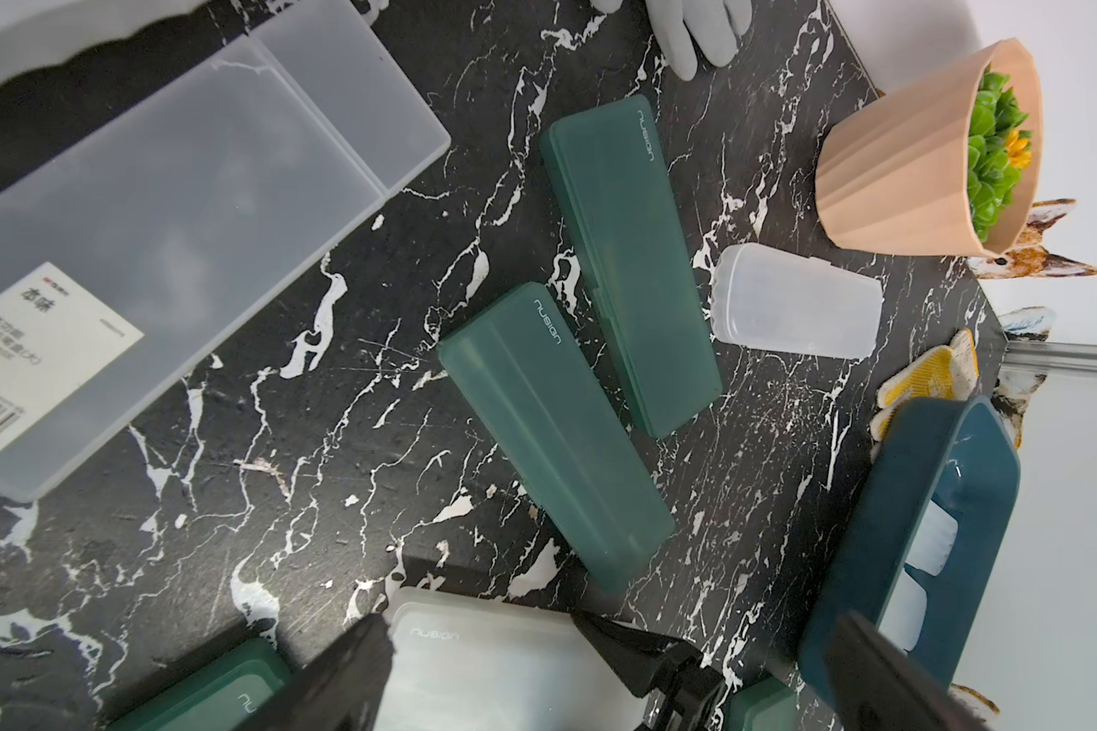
Input: To grasp the teal storage box at (602, 152), what opening width is needed? (Unit: mm) Tell me briefly.
Output: About 73 mm across.
Input: Which of these two is further from the camera: the teal storage box at (602, 152), the plant pot at (893, 158)? Tell me briefly.
Output: The plant pot is further.
Input: Please tell me the depth of the blue tub at (934, 461) as seen from the camera. (Unit: mm) Tell me briefly.
Output: It's about 451 mm away.
Input: I want to know how far the plant pot at (893, 158) is from the teal storage box at (602, 152). (Unit: mm) Tell me briefly.
Output: Around 226 mm, point to point.
